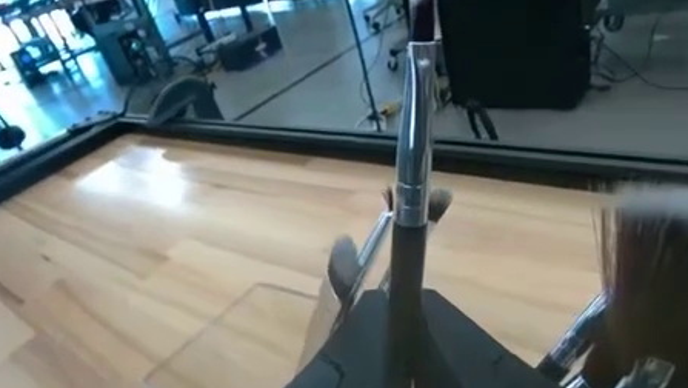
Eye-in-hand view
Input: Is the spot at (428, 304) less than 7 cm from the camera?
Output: No
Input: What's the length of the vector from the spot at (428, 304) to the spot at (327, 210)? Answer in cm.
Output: 28 cm
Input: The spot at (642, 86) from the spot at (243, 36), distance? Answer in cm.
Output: 311 cm
